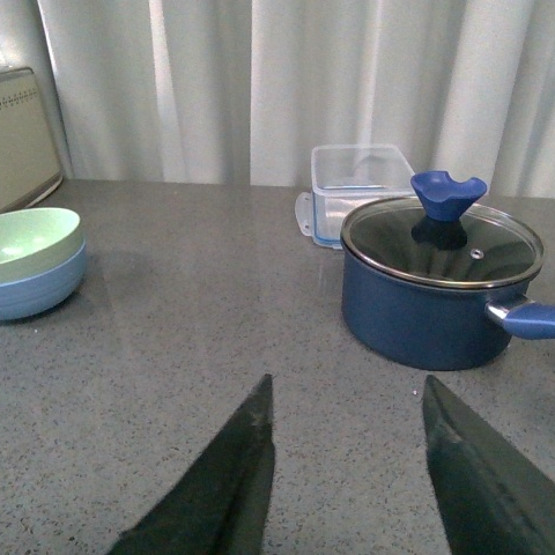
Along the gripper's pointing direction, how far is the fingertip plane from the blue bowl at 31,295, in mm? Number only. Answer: 269
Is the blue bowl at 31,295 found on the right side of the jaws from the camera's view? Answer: no
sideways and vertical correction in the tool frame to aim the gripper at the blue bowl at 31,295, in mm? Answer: 248 left, 143 down
